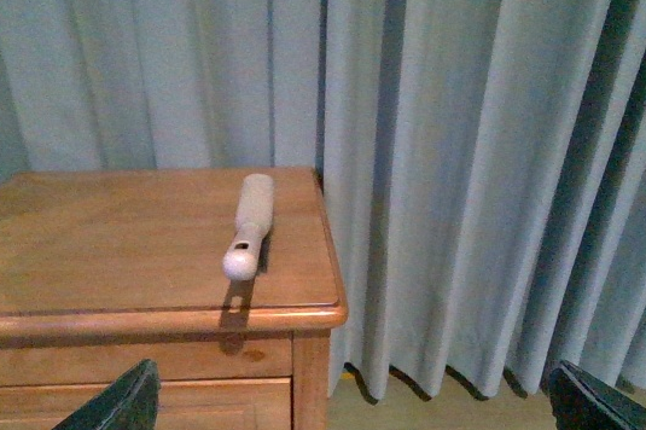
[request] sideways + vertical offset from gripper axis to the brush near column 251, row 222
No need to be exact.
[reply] 6 cm to the left, then 12 cm down
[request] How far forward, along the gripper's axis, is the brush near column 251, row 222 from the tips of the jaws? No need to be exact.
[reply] 33 cm
